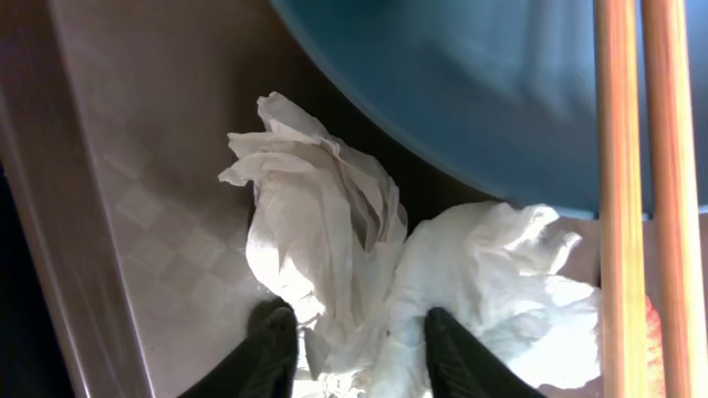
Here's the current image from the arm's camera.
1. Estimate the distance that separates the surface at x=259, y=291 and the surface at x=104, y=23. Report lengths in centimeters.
10.1 cm
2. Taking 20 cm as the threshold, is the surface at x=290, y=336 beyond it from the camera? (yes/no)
no
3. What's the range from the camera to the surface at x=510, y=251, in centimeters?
9.0 cm
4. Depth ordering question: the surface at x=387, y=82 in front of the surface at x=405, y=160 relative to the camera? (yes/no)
yes
